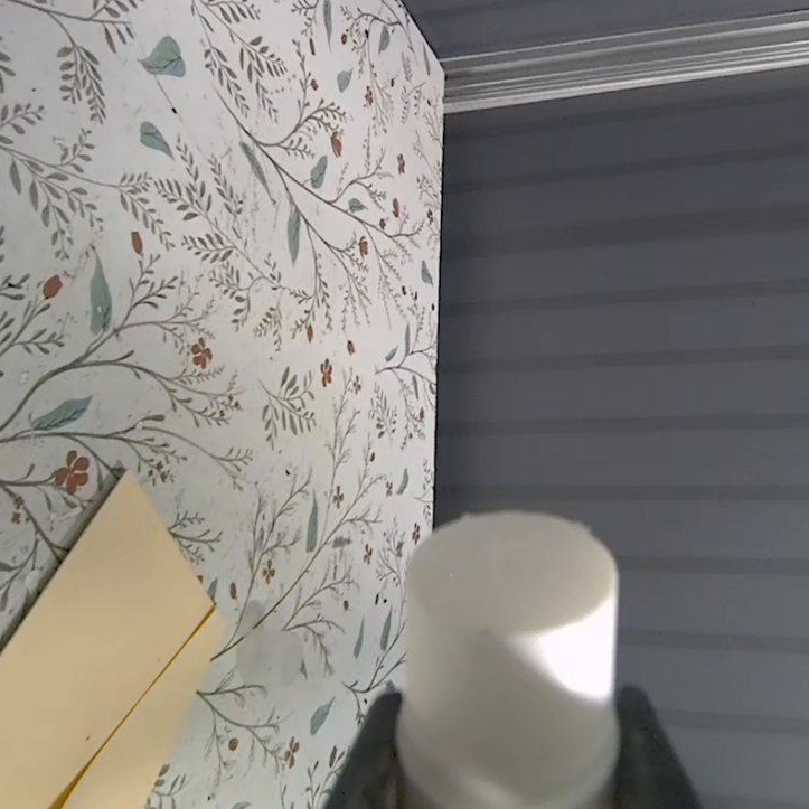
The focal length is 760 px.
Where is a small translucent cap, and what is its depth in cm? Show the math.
Position in the image: (508, 698)
Edge pixels: (407, 661), (613, 661)
Apparent size = 613 - 407 = 206 px
Real size ~ 2.1 cm
Depth = focal length * real size / apparent size = 760 * 2.1 / 206 = 7.7 cm
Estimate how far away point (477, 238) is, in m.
0.774
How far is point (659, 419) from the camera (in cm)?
68.2
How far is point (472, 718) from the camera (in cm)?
7.3
